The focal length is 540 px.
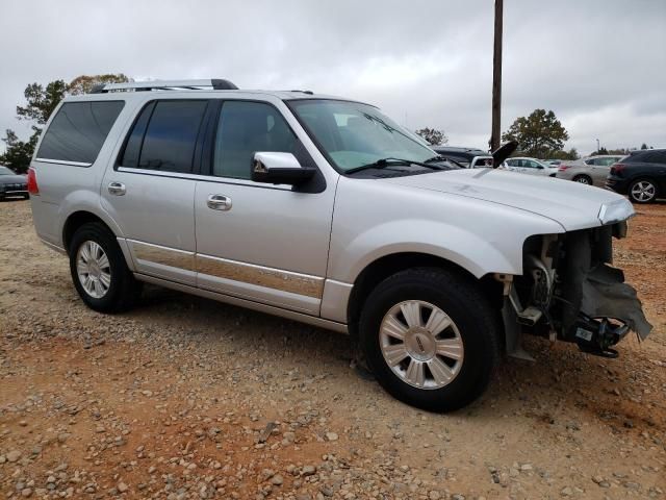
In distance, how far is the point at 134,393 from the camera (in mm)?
3275

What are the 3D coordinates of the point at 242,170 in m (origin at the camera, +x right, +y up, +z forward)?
(-0.61, 0.54, 3.62)

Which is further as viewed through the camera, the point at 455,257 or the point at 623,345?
the point at 623,345

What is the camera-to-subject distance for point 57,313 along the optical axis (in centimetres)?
471

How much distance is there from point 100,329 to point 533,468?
335 cm

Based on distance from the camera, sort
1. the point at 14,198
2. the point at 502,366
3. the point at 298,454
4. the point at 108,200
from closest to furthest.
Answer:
the point at 298,454, the point at 502,366, the point at 108,200, the point at 14,198

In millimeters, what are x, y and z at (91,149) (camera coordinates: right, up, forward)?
(-2037, 846, 4535)

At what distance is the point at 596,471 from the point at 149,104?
3.91 m

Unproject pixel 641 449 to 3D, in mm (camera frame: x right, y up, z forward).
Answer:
(1544, -997, 2695)

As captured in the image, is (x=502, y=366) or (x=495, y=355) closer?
(x=495, y=355)

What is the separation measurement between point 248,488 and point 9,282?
4549 mm

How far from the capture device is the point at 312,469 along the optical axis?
8.36ft

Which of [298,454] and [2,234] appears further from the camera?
[2,234]

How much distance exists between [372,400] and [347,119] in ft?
6.32

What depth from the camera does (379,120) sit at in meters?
4.12

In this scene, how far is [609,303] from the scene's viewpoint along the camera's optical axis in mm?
3016

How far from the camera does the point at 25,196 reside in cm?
1833

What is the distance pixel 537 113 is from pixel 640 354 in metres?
65.7

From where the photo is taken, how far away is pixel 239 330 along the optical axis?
14.1ft

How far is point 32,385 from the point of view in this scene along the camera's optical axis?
3355 mm

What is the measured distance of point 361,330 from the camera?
10.4ft

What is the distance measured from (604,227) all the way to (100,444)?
3085 millimetres

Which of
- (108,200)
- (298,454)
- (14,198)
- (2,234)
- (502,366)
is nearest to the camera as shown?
(298,454)
